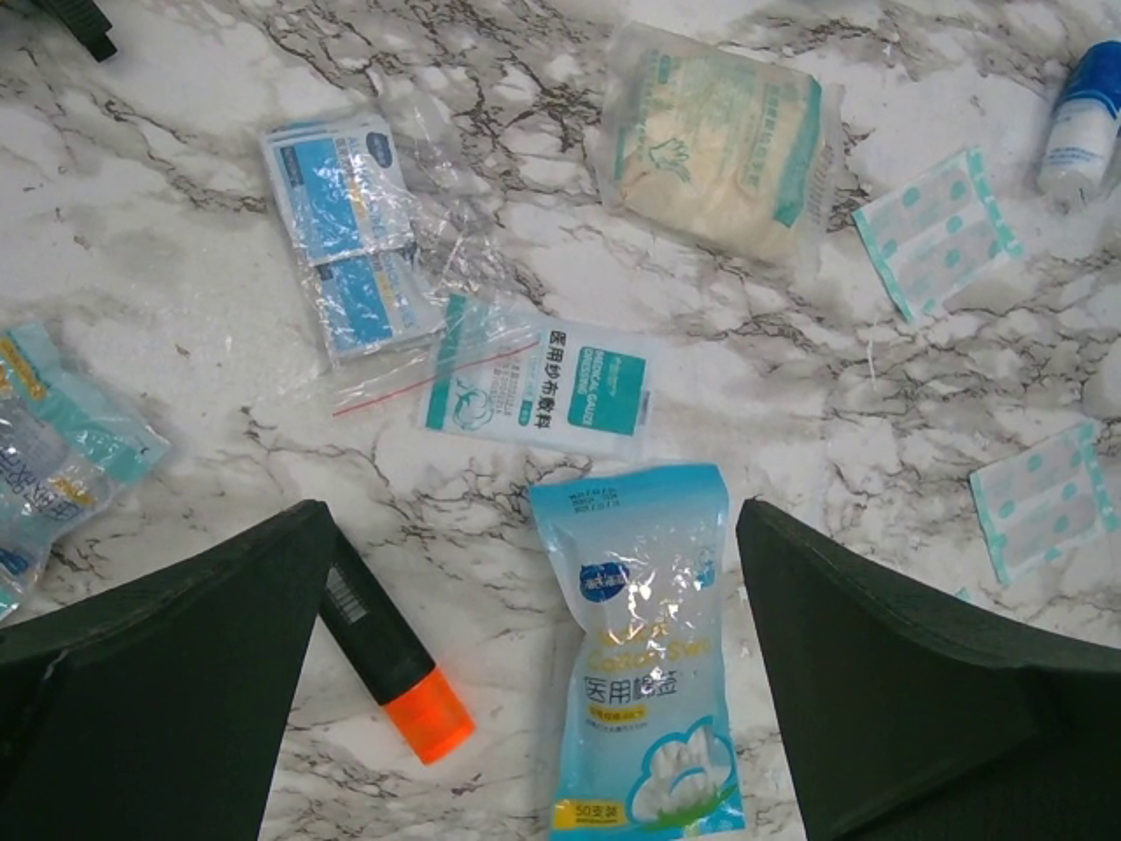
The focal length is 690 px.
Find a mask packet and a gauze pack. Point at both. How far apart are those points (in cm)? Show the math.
Mask packet: at (543, 389), depth ≈ 30.6 cm
Gauze pack: at (719, 141), depth ≈ 31.0 cm
Offset across the image ≈ 13.8 cm
Depth offset = 31.0 − 30.6 = 0.4 cm
Straight-line distance = √(offset across the image² + depth offset²) = √(13.8² + 0.4²) = 13.8 cm
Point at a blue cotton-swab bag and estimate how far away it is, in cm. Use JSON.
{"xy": [640, 649], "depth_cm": 28.7}
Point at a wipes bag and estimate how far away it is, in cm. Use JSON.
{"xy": [351, 228], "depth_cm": 27.5}
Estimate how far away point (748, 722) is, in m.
0.333
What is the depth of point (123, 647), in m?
0.079
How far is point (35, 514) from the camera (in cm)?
24.5
